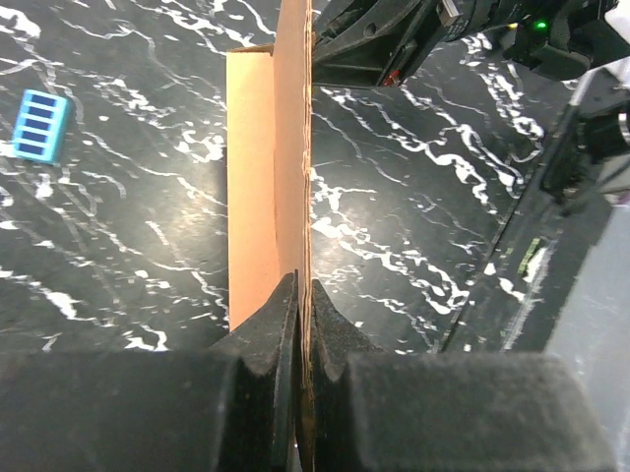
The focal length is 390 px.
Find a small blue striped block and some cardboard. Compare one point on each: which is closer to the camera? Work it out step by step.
Small blue striped block: at (40, 127), depth ~ 32.4 cm
Cardboard: at (268, 76), depth ~ 24.9 cm
Compare the depths: 24.9 < 32.4
Answer: cardboard
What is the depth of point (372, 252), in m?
0.411
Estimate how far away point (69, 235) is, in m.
0.338
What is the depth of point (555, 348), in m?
0.466
